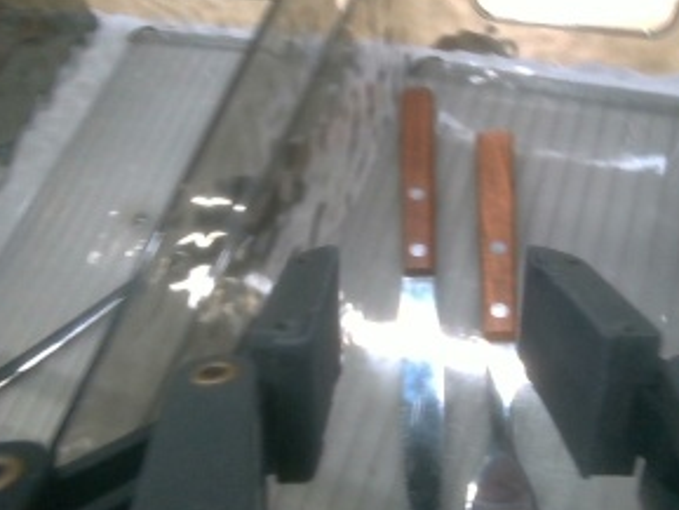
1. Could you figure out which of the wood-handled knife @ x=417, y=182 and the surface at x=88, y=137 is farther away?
surface at x=88, y=137
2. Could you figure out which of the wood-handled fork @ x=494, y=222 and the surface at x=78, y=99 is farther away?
surface at x=78, y=99
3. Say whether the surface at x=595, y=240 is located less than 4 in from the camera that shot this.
No.
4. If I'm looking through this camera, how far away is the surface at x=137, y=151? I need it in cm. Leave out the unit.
29.3
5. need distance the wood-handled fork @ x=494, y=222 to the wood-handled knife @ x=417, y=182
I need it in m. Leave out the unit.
0.039
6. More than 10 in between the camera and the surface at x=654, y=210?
No.
